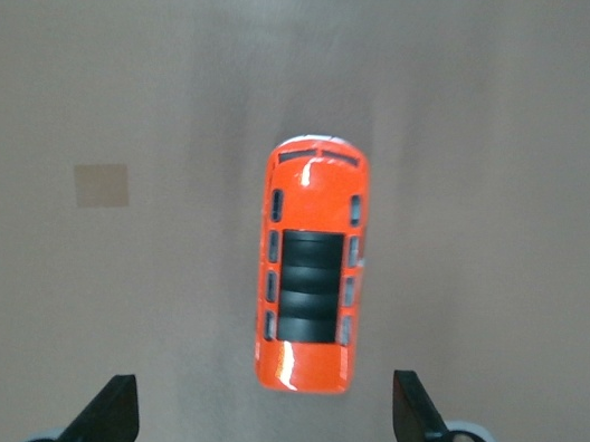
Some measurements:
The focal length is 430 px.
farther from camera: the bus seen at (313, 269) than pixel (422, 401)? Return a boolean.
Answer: true
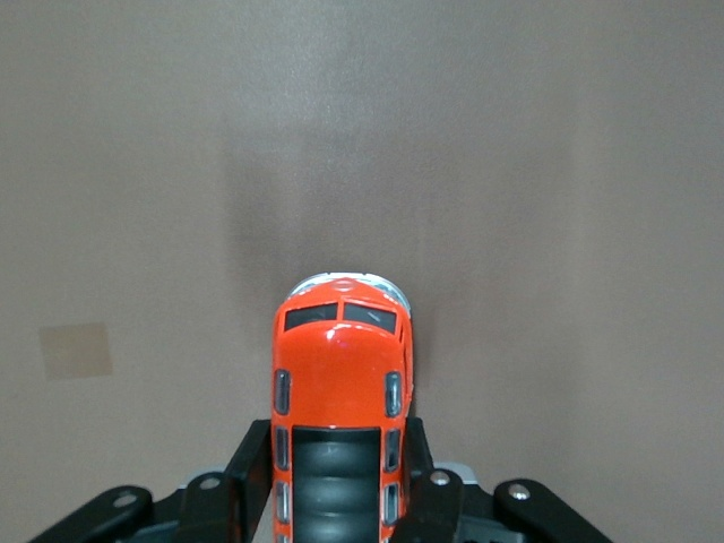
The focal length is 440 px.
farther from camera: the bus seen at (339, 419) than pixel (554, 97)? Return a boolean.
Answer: false
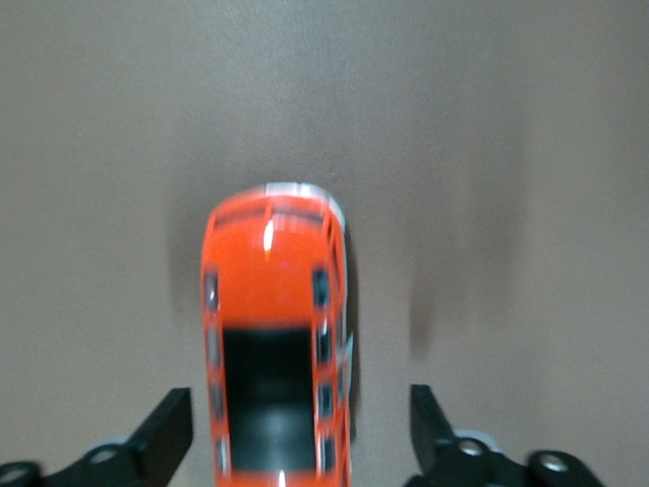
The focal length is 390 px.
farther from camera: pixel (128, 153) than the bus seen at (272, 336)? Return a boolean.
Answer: true
